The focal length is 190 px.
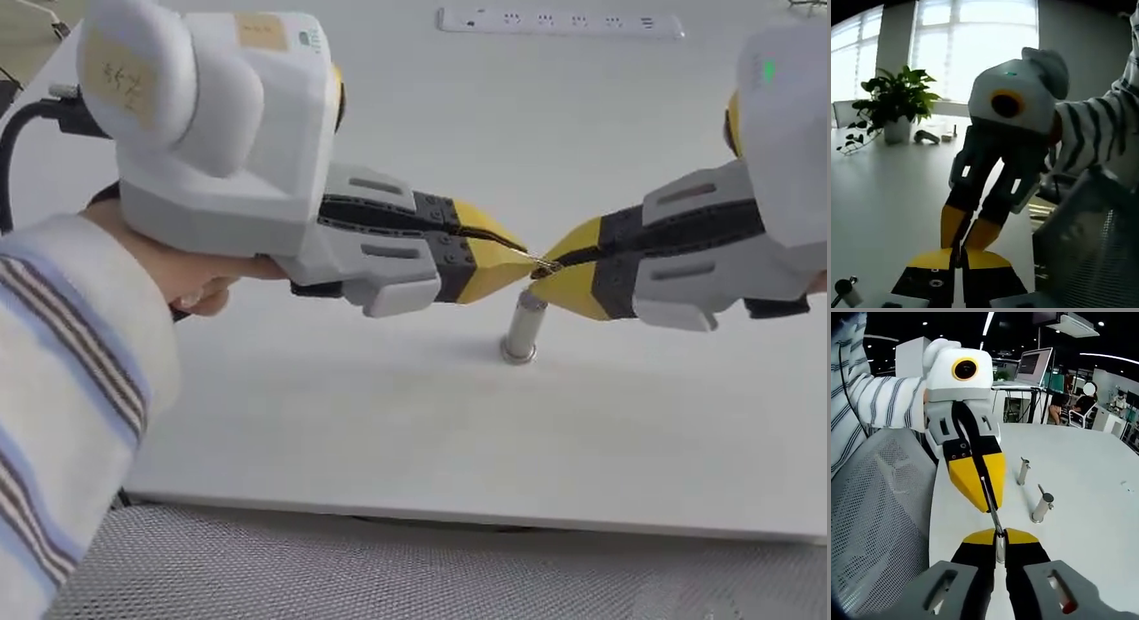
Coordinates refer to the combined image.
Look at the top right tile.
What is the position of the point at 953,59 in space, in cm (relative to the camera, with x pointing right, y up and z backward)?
(-38.8, 128.1, -230.6)

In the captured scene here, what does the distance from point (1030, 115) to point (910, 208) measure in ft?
1.035

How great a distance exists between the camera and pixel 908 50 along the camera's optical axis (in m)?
2.277

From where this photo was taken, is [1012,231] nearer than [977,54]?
Yes

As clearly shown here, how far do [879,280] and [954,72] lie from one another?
2.528 m

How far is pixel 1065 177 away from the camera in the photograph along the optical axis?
138.1 cm

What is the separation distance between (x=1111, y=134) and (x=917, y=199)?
401 millimetres

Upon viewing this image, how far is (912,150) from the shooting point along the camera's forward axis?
0.718 metres

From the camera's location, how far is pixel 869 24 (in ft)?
7.615

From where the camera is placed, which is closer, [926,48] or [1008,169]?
[1008,169]

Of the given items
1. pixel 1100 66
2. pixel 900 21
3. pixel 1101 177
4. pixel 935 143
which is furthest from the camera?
pixel 900 21

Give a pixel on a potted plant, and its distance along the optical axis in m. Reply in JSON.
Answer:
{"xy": [894, 106], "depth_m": 0.721}

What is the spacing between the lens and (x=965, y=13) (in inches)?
82.20

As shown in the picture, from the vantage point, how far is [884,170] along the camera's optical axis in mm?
503

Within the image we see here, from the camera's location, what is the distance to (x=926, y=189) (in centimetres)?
44.1

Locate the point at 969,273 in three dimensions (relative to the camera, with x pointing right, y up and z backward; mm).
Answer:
(-5, -58, -79)

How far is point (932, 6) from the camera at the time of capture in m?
2.098

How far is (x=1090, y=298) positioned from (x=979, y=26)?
273.3cm
